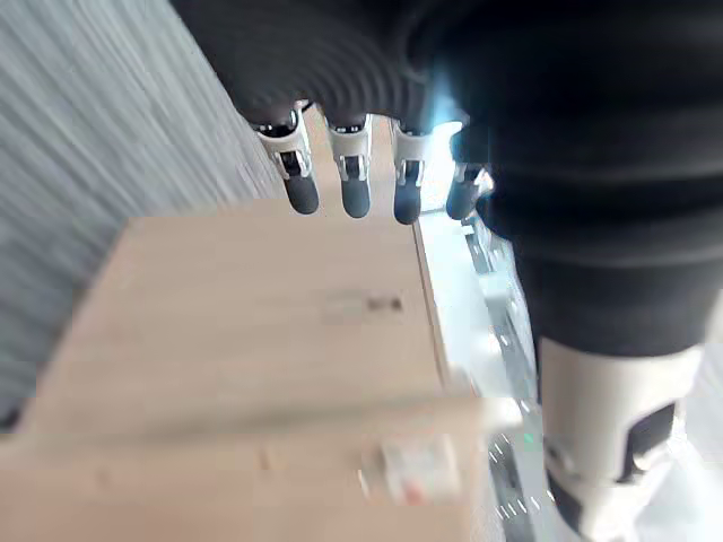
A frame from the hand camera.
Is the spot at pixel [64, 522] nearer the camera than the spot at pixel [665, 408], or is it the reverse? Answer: spot at pixel [665, 408]
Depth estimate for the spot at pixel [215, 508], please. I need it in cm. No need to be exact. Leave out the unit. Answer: 21
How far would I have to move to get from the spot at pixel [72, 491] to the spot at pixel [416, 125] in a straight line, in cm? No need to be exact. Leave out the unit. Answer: 28
